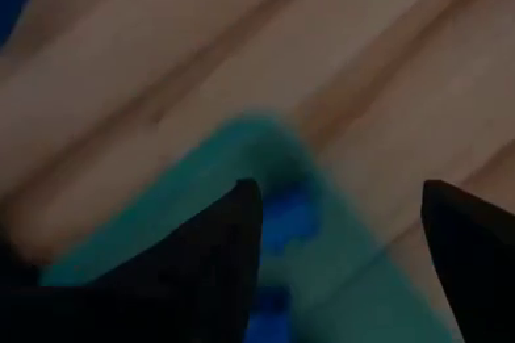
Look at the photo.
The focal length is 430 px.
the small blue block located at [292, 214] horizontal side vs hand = Left.
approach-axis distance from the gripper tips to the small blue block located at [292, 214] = 0.092 metres.
